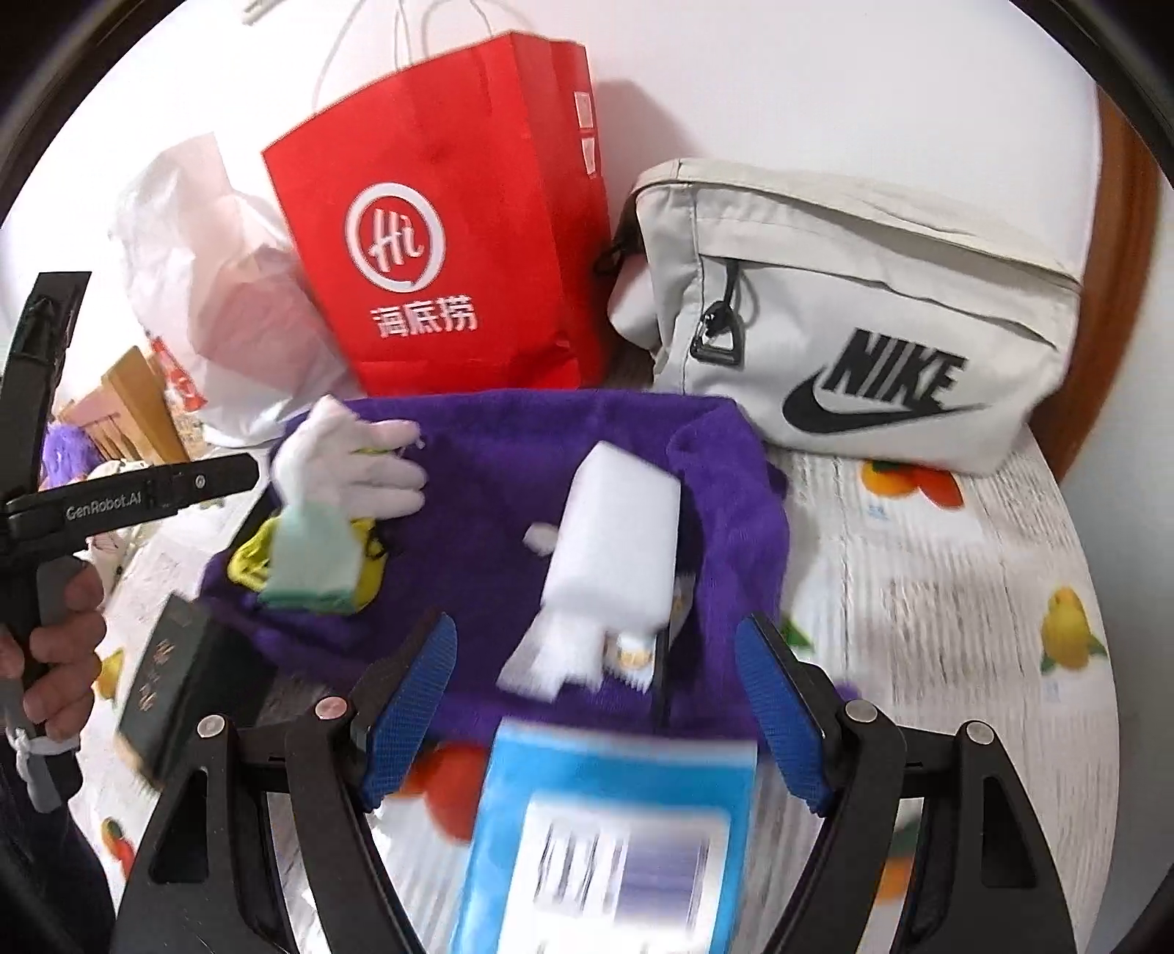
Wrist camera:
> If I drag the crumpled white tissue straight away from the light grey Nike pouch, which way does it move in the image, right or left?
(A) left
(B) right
(A) left
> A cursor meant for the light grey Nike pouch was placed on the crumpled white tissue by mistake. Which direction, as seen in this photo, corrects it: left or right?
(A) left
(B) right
(B) right
